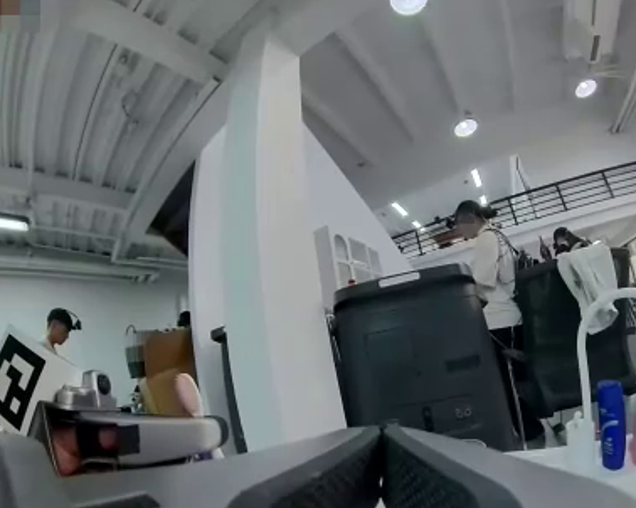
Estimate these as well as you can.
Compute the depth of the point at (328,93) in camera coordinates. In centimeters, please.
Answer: Approximately 470.5cm.
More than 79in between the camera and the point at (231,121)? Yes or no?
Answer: No.
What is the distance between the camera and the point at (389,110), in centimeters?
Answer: Approximately 503.1cm.
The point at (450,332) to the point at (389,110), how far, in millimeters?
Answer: Approximately 5541mm.
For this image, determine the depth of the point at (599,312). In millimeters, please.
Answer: Approximately 471mm.
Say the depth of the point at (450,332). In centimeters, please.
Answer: Approximately 69.5cm.
